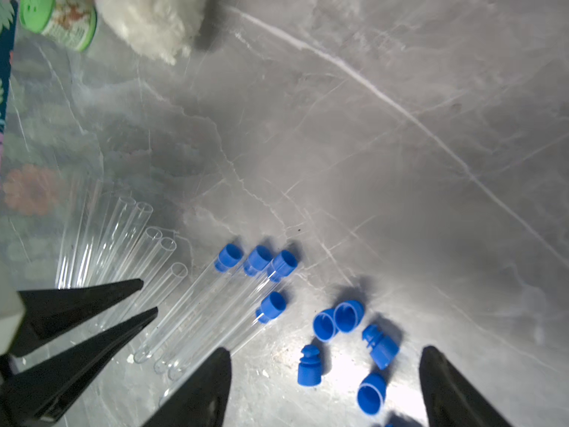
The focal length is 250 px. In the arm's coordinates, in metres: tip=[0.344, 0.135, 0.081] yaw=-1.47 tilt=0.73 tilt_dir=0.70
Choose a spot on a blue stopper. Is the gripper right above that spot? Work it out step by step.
Blue stopper: at (385, 349)
Going straight down, the gripper lands at: (366, 321)
Offset right in the image ≈ 0.012 m
Offset up in the image ≈ -0.011 m
Image right, in the arm's axes = (cos(yaw), sin(yaw)) = (cos(-1.47), sin(-1.47)) = (0.101, -0.995)
Image up, in the arm's axes = (-sin(yaw), cos(yaw)) = (0.995, 0.101)
Move = offset right × image right + offset up × image up = 0.012 × (0.101, -0.995) + (-0.011) × (0.995, 0.101) = (-0.010, -0.013) m
New position = tip + move = (0.344, 0.135) + (-0.010, -0.013) = (0.334, 0.122) m
Distance to move = √((-0.010)² + (-0.013)²) = 0.016 m
Lined up (within 0.02 m)? 0.016 < 0.02, so yes
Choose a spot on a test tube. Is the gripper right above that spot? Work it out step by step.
Test tube: at (215, 274)
Going straight down, the gripper lands at: (366, 321)
Offset right in the image ≈ -0.133 m
Offset up in the image ≈ 0.019 m
Image right, in the arm's axes = (cos(yaw), sin(yaw)) = (cos(-1.47), sin(-1.47)) = (0.101, -0.995)
Image up, in the arm's axes = (-sin(yaw), cos(yaw)) = (0.995, 0.101)
Move = offset right × image right + offset up × image up = -0.133 × (0.101, -0.995) + 0.019 × (0.995, 0.101) = (0.005, 0.134) m
New position = tip + move = (0.344, 0.135) + (0.005, 0.134) = (0.349, 0.269) m
Distance to move = √(0.005² + 0.134²) = 0.134 m
Lined up (within 0.02 m)? 0.134 ≥ 0.02, so no
